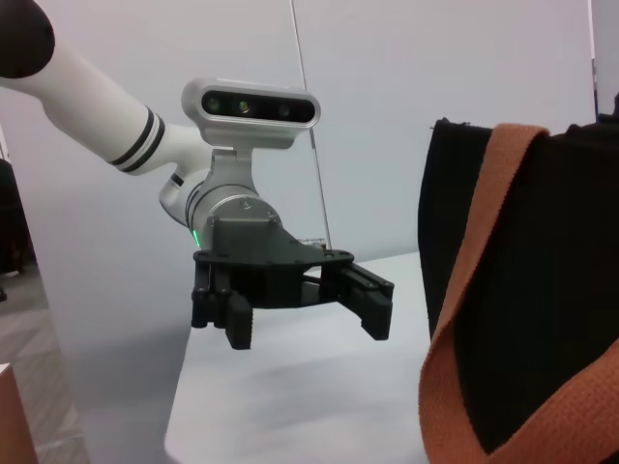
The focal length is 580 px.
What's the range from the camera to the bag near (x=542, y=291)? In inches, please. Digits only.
9.5
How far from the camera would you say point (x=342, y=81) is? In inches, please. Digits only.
31.1
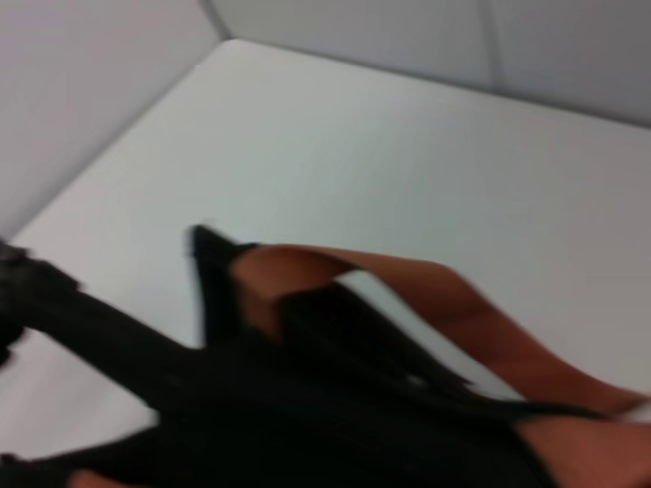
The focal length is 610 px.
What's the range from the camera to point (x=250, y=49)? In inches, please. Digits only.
29.4
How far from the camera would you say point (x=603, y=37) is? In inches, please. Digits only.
17.1
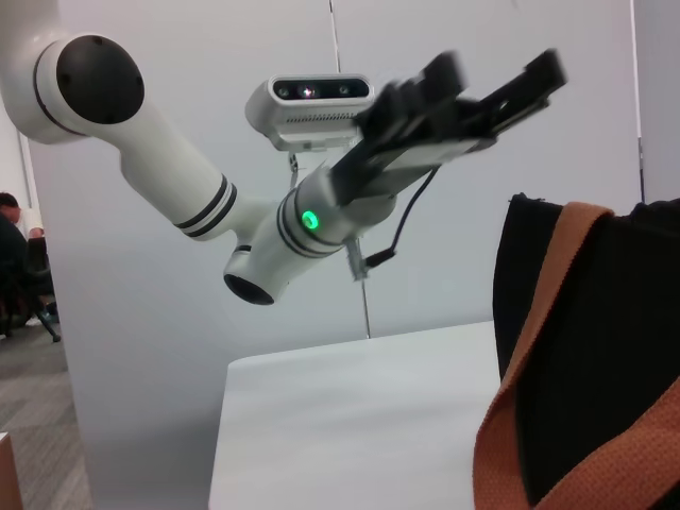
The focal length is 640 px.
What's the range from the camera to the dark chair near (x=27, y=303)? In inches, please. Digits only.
149.0
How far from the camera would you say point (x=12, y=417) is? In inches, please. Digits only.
104.4
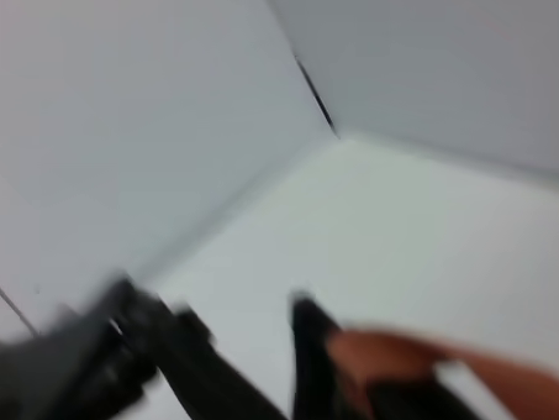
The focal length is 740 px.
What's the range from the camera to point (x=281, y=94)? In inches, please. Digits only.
34.3
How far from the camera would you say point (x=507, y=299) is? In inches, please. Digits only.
22.8
